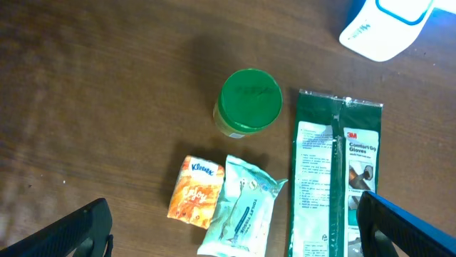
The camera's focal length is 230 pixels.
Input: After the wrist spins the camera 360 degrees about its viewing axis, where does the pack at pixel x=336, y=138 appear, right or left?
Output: Right.
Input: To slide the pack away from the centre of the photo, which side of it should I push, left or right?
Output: Left.
